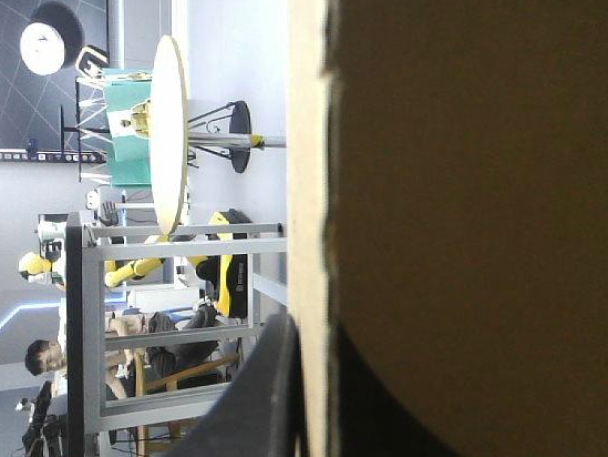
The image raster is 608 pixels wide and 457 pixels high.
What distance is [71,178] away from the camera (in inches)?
182.72

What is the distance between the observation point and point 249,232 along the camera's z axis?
3.043m

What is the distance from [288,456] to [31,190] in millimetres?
5060

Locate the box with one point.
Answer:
(482, 138)

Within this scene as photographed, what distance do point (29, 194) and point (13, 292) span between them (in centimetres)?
83.0

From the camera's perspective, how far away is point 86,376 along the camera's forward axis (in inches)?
77.88

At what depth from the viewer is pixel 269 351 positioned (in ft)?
0.322

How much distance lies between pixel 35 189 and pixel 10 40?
1.225m

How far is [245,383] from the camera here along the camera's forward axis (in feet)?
0.289

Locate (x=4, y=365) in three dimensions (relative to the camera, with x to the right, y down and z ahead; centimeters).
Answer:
(-249.7, 114.2, 464.8)

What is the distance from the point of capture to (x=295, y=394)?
9.6 centimetres

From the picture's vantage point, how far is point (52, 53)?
439.6 cm

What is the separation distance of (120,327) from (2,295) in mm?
1540

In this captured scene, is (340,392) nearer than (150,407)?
Yes

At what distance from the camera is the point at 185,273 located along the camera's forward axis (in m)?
4.055

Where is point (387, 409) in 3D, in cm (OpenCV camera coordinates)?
(1.2, 2.6, 8.0)

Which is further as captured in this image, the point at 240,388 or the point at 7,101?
the point at 7,101

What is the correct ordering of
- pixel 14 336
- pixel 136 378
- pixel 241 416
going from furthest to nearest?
pixel 14 336 > pixel 136 378 > pixel 241 416
